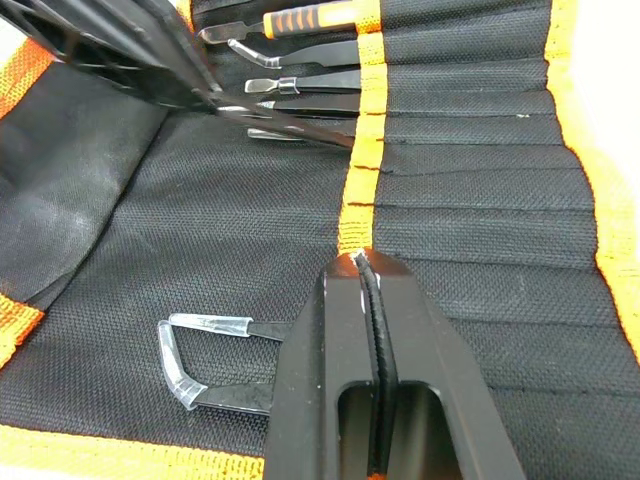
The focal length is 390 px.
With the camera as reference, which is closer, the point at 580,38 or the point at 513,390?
the point at 513,390

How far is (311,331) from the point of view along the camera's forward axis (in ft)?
0.222

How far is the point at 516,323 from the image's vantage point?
0.293 feet

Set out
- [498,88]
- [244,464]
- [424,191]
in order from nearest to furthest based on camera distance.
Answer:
[244,464] < [424,191] < [498,88]

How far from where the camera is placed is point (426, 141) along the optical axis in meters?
0.131

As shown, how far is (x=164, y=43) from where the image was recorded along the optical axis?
0.405ft

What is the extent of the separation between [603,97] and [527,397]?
4.17 inches

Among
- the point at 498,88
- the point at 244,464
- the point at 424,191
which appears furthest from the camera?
the point at 498,88

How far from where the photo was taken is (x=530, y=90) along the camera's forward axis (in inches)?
5.49

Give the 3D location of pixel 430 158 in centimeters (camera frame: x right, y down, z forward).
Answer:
(3.5, -2.5, 12.5)

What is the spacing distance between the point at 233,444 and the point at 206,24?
0.172m

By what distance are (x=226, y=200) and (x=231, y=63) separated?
8.4 cm

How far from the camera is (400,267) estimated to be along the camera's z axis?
0.088 meters

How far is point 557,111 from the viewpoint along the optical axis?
130mm

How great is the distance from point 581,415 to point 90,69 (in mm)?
165

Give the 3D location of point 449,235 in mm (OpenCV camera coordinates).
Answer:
(34, 0, 104)

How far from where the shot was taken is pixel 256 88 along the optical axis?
0.165m

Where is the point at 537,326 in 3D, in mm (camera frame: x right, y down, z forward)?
(49, 20, 88)

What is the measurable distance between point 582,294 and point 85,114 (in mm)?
175

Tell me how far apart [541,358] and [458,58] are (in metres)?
0.114

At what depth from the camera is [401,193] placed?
11.5cm

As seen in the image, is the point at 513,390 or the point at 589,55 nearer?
the point at 513,390

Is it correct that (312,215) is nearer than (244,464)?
No
